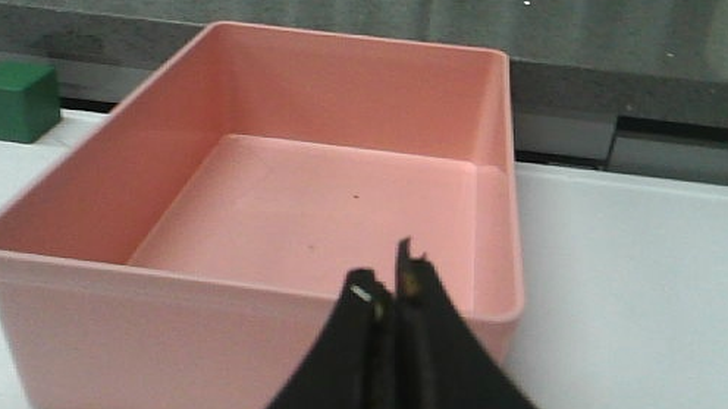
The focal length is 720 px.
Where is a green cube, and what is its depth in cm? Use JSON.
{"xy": [12, 97], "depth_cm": 57.4}
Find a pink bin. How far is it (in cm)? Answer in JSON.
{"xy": [110, 251], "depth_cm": 43.5}
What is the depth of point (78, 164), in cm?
39.2
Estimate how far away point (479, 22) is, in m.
0.660
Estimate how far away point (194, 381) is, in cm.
32.9
